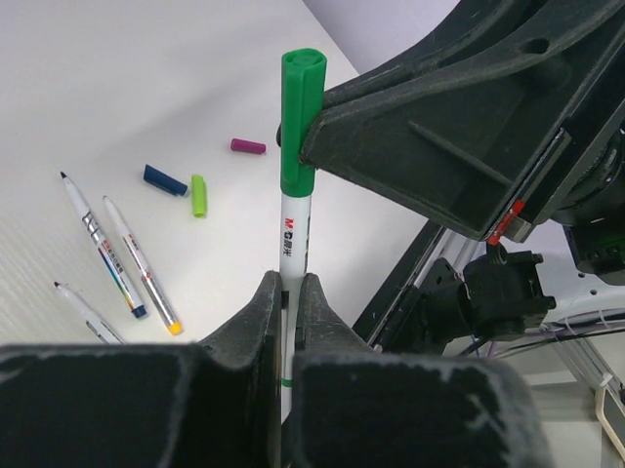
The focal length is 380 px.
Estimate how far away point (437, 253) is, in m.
0.568
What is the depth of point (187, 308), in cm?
32.7
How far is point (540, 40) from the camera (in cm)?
11.9
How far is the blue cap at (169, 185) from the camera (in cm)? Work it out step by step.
Real size: about 4.2 cm
Opposite edges: (143, 171), (186, 194)
Size in the image = sqrt((186 - 143)^2 + (194 - 171)^2) = 49 px
Depth = focal length * real size / size in the image = 380 * 4.2 / 49 = 32.6 cm
